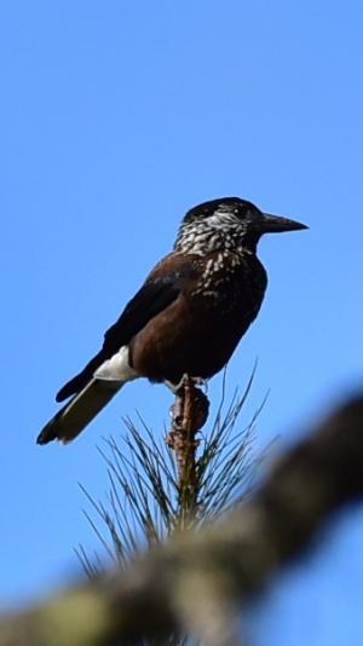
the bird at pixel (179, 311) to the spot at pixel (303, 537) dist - 3.0 ft
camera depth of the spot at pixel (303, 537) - 2.1 ft
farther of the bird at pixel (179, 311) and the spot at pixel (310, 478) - the bird at pixel (179, 311)
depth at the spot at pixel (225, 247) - 5.3 ft
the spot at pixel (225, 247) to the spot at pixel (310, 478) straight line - 3.2 ft
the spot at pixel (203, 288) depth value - 5.1 ft
